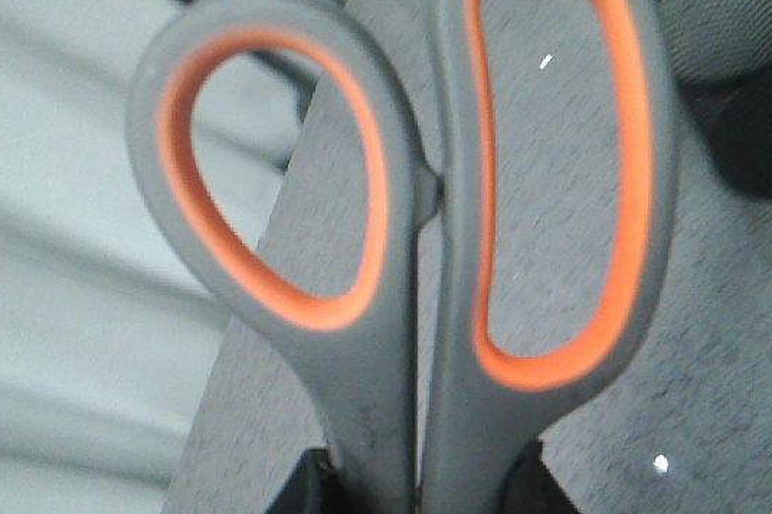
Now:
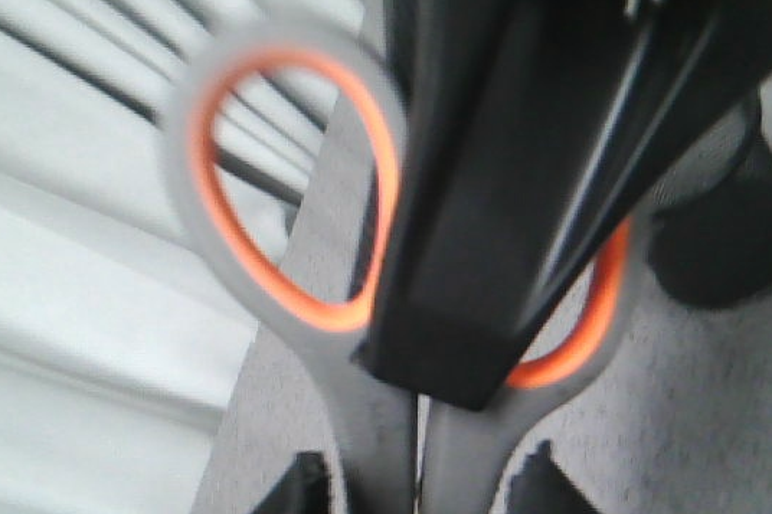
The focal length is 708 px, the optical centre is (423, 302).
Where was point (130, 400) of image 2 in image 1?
[134, 289]
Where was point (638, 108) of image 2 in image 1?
moved
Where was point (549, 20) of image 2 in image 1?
moved
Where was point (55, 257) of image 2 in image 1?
[51, 130]
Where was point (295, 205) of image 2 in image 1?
[308, 92]
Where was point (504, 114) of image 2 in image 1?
moved
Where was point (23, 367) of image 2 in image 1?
[21, 248]
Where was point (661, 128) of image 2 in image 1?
moved
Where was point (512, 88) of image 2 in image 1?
moved
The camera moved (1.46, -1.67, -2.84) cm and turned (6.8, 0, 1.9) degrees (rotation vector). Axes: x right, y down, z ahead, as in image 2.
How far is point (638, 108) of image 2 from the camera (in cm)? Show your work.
In image 1: it moved, so can't triangulate
Estimated depth ≈ 8.3 cm
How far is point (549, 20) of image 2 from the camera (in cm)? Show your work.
In image 1: it moved, so can't triangulate
Estimated depth ≈ 7.9 cm
